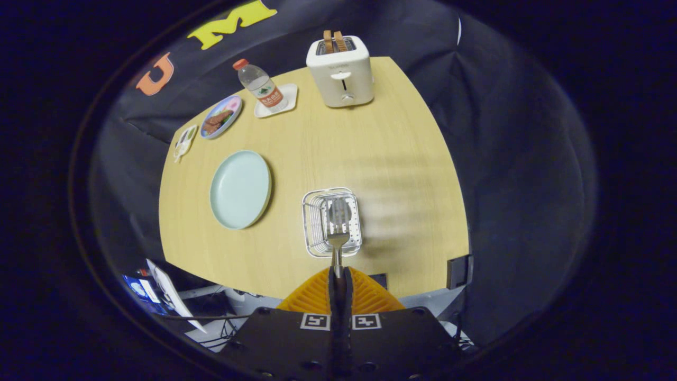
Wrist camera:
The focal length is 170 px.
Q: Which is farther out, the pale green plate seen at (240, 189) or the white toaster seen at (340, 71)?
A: The pale green plate.
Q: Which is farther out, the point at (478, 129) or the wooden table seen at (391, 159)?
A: The point at (478, 129).
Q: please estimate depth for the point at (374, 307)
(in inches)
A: About 2.9 inches.
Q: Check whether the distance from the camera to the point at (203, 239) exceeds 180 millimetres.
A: Yes.
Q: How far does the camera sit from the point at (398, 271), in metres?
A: About 0.298 metres.
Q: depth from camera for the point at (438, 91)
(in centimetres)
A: About 61.7 centimetres.
